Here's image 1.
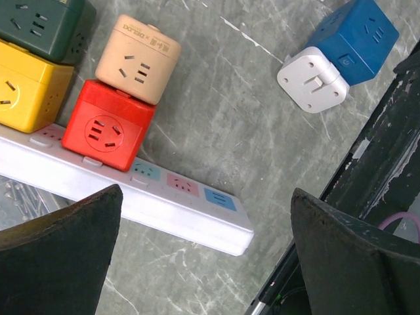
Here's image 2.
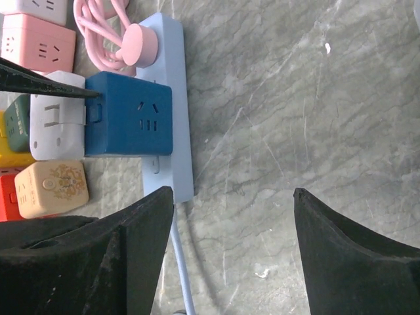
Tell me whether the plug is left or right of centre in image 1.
left
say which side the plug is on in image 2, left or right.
left
